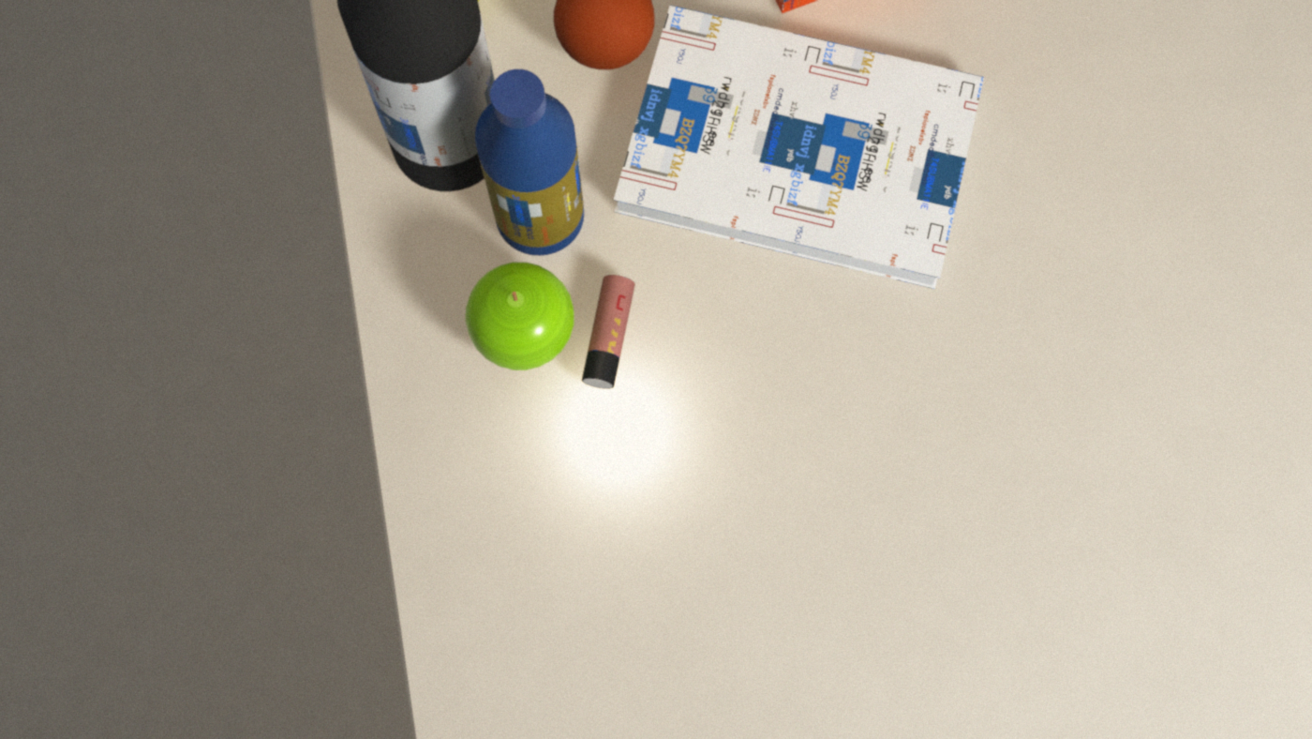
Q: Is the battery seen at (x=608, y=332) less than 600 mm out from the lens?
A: No
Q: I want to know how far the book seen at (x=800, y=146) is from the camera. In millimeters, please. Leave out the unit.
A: 1017
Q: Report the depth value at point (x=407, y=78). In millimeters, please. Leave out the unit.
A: 880
